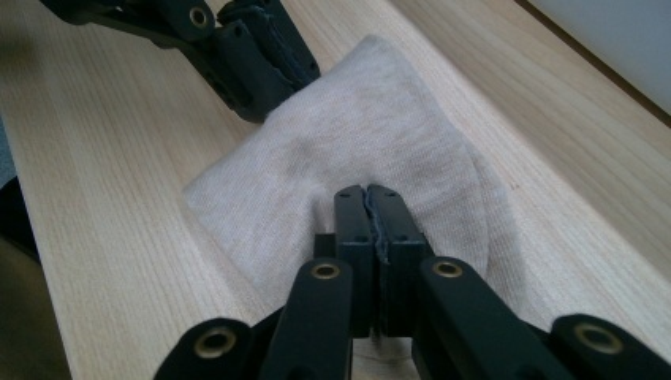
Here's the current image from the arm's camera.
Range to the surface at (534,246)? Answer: 11.4 centimetres
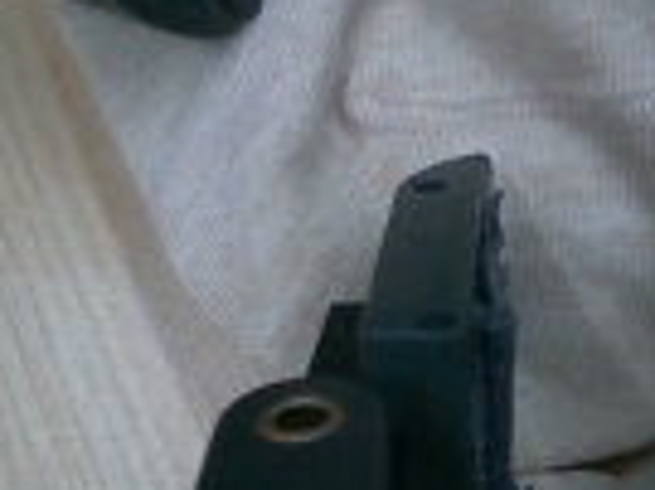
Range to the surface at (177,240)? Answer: 9.8 centimetres
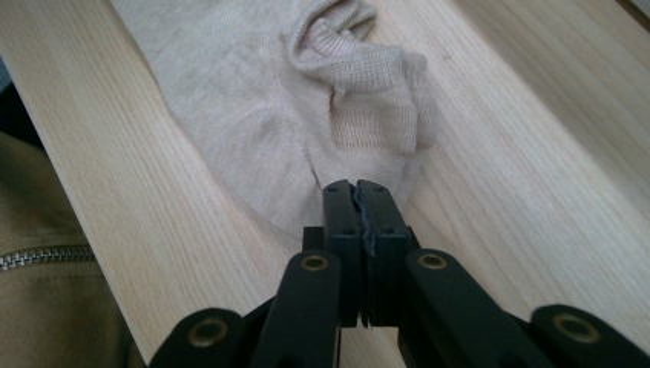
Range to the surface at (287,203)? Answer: 12.2 centimetres
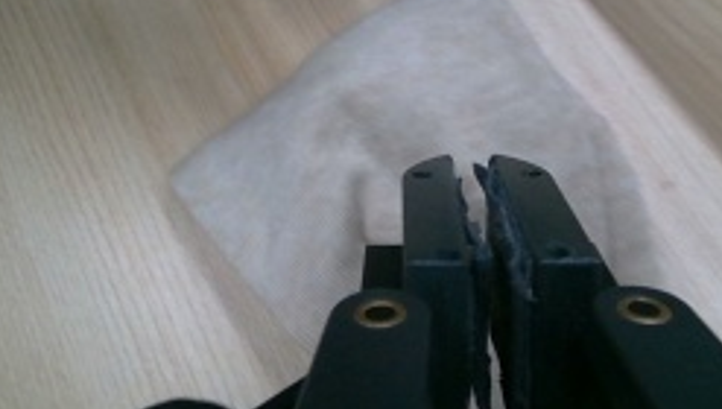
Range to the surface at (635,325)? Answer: 5.8 centimetres
